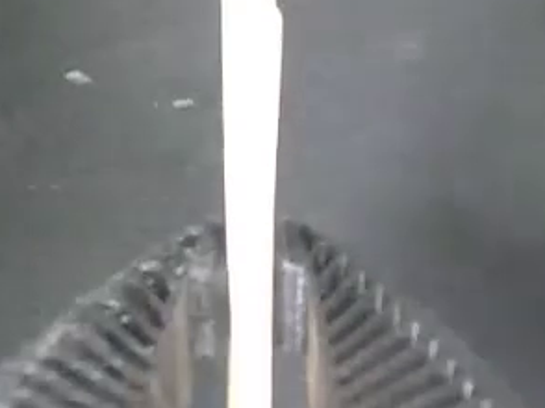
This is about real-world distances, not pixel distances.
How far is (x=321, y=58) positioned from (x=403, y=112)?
0.88 inches

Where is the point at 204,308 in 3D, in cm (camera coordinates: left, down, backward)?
(0.9, 1.5, -12.0)

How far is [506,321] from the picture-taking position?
0.206 m

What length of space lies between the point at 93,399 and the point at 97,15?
0.101 m

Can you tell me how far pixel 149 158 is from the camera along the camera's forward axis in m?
0.185

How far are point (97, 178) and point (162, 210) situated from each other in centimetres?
1.6

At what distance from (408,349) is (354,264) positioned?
1.9cm

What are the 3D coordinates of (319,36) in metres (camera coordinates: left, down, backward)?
(-0.010, -0.036, -0.180)

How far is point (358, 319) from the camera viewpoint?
110mm

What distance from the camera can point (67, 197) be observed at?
188 millimetres

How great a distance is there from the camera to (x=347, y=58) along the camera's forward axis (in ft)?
0.597

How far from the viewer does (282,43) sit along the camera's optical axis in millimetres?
180

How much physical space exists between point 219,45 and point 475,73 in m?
0.057

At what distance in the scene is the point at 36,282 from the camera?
19.3cm

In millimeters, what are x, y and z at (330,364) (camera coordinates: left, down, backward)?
(-7, 19, -103)

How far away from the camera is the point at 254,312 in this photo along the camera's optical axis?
13.0cm

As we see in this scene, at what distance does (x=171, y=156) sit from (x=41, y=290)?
43mm

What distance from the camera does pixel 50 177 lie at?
0.186 metres
